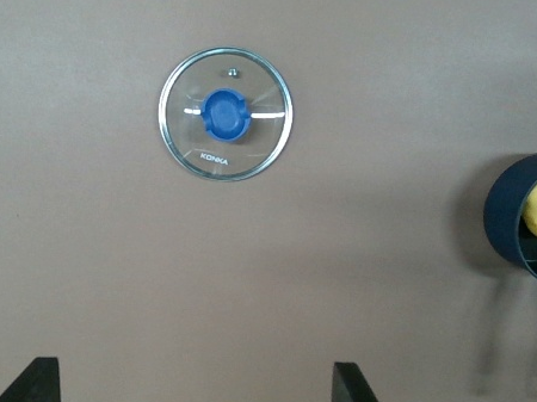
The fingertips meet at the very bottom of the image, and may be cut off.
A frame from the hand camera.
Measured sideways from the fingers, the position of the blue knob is 1.0 centimetres to the right.
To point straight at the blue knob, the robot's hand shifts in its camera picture up.
